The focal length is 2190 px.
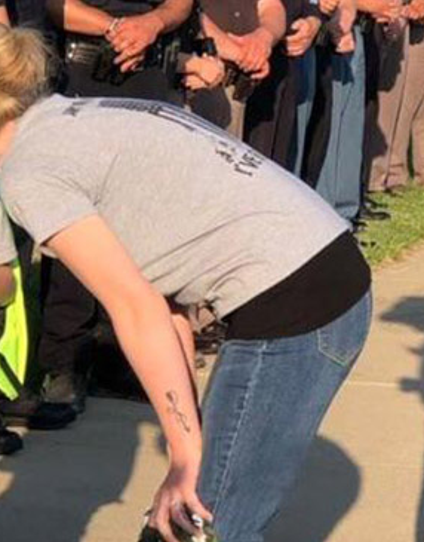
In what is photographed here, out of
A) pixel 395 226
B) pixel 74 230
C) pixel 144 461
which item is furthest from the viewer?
pixel 395 226

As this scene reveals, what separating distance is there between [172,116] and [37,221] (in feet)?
1.37

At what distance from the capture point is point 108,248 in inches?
154

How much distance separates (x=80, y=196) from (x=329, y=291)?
1.91 ft

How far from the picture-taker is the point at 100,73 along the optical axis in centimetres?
837

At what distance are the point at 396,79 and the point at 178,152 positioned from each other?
33.6 feet

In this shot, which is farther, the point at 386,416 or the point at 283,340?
the point at 386,416

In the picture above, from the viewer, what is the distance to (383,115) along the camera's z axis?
14209mm

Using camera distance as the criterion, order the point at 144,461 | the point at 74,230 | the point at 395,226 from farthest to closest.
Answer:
1. the point at 395,226
2. the point at 144,461
3. the point at 74,230

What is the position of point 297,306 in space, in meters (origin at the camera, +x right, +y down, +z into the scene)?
(0.16, 0.07, 4.24)

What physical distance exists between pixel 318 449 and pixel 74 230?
12.6 ft

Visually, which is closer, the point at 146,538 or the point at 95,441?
the point at 146,538

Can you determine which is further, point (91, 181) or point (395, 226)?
point (395, 226)

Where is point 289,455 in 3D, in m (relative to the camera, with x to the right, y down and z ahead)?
(0.15, 0.36, 4.31)

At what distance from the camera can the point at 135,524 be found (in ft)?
21.8

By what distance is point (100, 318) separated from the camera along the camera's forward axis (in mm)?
8420

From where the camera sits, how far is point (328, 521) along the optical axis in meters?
6.74

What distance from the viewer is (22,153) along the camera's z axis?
4.01 m

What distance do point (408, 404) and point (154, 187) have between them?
14.6 ft

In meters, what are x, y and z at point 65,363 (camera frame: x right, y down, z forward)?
(-0.54, 0.34, 8.09)

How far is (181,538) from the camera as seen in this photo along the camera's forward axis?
4.12m

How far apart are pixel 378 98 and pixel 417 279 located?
311cm

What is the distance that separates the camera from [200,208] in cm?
414
